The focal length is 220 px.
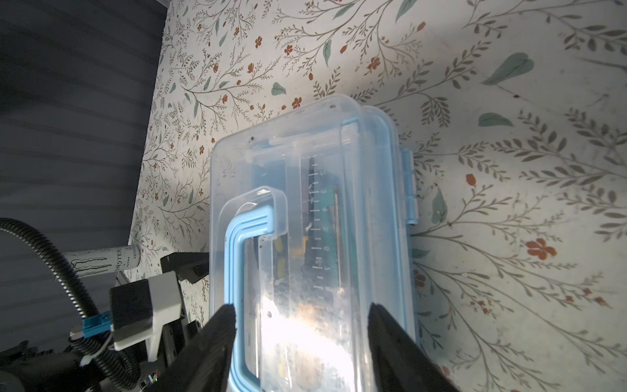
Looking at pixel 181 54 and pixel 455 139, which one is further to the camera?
pixel 181 54

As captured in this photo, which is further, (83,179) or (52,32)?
(83,179)

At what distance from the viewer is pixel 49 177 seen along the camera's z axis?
50.6 centimetres

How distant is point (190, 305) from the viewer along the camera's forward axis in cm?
42.0

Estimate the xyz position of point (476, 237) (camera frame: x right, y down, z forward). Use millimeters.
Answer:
(146, 37, 183)

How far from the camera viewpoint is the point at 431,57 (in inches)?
8.35

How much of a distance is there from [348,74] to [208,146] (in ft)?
0.95

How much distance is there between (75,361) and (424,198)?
0.34 metres

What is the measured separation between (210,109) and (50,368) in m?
0.38

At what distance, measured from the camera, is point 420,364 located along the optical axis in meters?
0.06

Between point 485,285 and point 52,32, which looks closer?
point 485,285

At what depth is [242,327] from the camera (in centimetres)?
15.5

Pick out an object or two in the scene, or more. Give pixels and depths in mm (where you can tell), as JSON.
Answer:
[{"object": "folded blue handle", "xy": [237, 244], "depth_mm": 161}, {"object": "clear lid", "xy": [315, 142]}]

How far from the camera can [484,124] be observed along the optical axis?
0.18m

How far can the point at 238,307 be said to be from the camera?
15.8 cm

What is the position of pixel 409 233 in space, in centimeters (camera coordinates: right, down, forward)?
(10.3, 3.8, 21.2)

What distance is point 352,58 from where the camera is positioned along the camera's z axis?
26.0cm

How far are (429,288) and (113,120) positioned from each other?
76.0 cm
